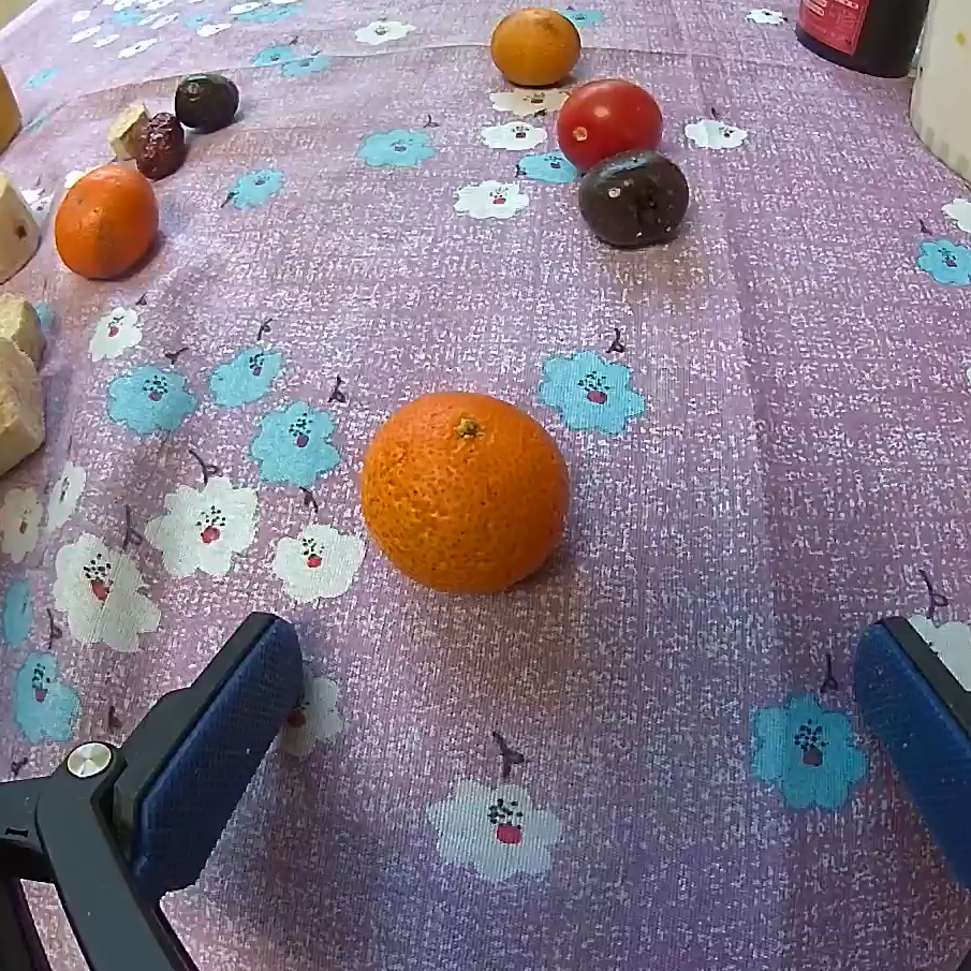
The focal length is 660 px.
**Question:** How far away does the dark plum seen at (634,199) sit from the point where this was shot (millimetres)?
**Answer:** Around 155 millimetres.

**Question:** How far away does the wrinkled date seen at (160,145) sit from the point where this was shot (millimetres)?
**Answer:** Around 185 millimetres.

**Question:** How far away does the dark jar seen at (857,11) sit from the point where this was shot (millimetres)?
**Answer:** Around 214 millimetres.

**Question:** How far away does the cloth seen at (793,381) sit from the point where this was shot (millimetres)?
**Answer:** Around 143 millimetres.

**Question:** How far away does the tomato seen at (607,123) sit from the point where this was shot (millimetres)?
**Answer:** Around 163 millimetres.

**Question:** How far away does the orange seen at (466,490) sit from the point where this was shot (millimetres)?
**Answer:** Around 98 millimetres.

